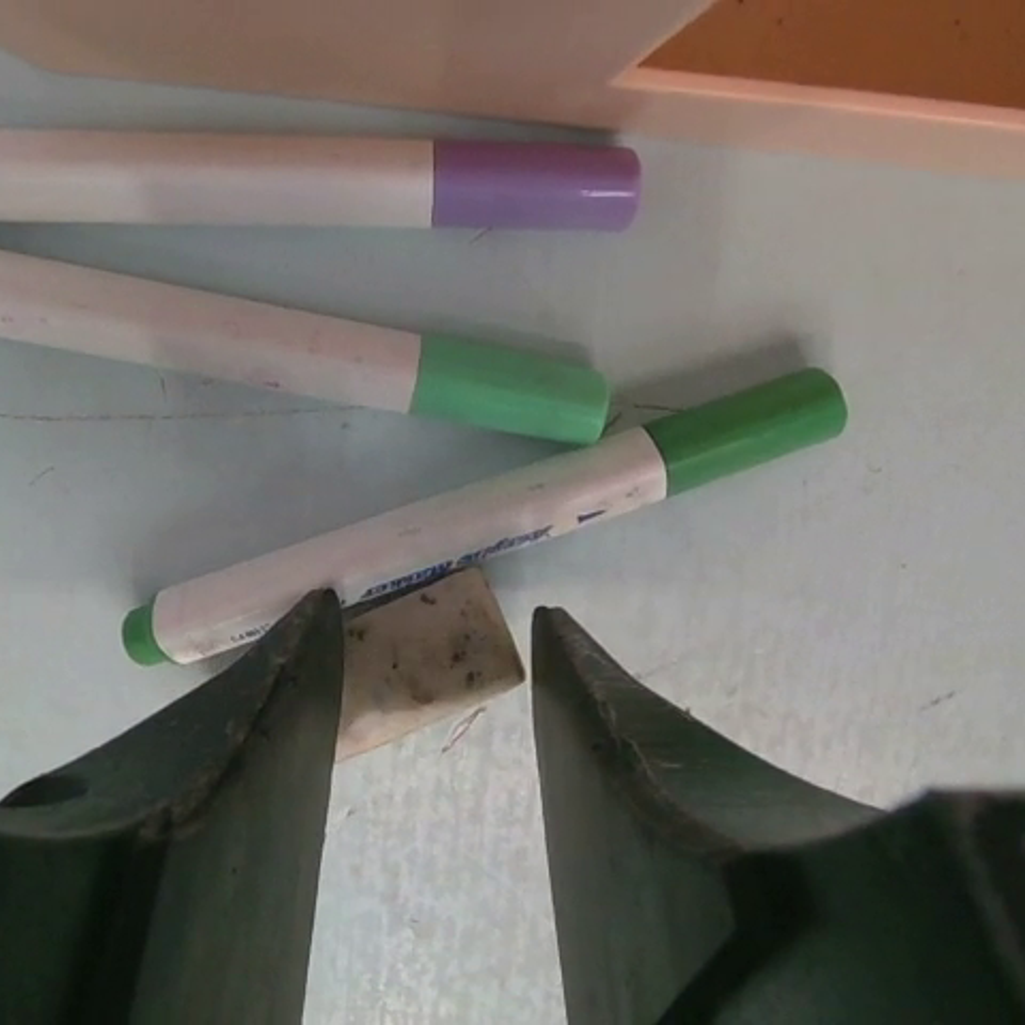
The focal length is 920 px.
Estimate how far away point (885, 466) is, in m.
0.157
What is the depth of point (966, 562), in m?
0.162
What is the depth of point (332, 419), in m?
0.151
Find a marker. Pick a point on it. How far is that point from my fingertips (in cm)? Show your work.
Where the fingertips would meet: at (430, 625), depth ≈ 14.9 cm
Marker: at (526, 507), depth ≈ 14.7 cm
Forward = object depth − fingertip depth = 14.7 − 14.9 = -0.2 cm
Right of the fingertips ≈ 1.5 cm
Down from the fingertips ≈ -1.9 cm
Straight-line distance = √(forward² + right² + down²) = √((-0.2)² + 1.5² + (-1.9)²) = 2.4 cm
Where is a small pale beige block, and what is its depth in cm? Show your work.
Pixel: (432, 660)
Opposite edges: (385, 605), (435, 723)
Apparent size = √((435 − 385)² + (723 − 605)²) = 128 px
Physical size ≈ 2.1 cm
Distance = focal length × physical size ÷ apparent size = 920 × 2.1 ÷ 128 = 15.1 cm
